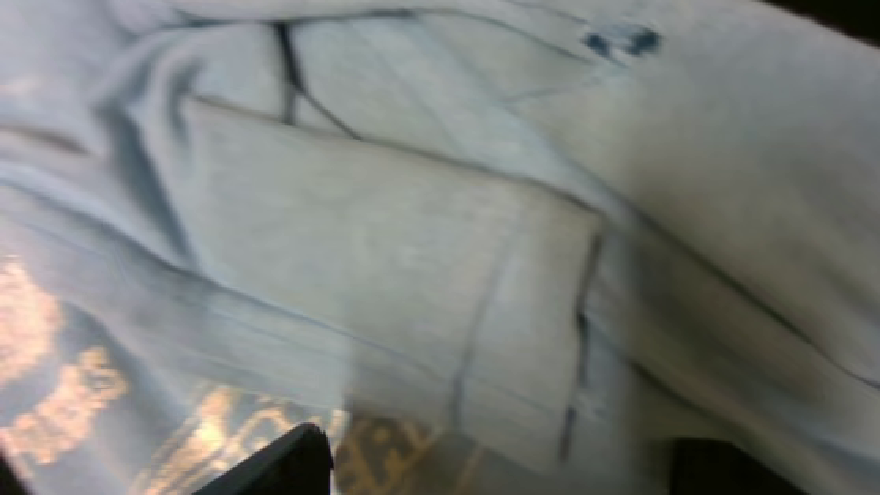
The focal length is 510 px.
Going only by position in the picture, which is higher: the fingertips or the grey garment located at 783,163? The grey garment located at 783,163
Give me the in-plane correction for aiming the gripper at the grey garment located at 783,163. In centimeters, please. Right by 4cm, up by 5cm
